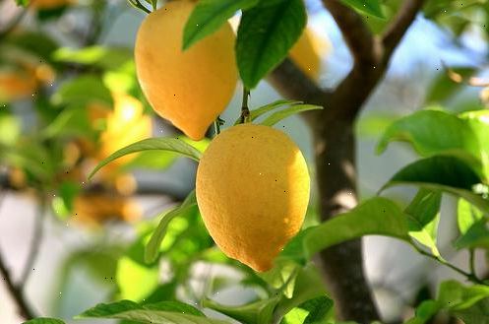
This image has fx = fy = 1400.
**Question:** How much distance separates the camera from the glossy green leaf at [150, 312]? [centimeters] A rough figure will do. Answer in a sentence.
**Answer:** The z-distance from the camera to the glossy green leaf at [150, 312] is 80 cm.

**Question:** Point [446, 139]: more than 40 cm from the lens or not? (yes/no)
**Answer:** Yes

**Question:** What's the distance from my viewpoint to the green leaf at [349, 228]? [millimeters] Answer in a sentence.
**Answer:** Measured from the camera, the green leaf at [349, 228] is 786 mm away.

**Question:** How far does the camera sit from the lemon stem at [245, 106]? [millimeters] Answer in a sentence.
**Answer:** The distance from the camera to the lemon stem at [245, 106] is 873 mm.

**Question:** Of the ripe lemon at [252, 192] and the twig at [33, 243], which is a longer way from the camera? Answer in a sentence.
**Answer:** In this photo, of the ripe lemon at [252, 192] and the twig at [33, 243], the more distant one is the twig.

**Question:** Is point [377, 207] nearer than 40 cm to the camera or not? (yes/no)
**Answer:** No

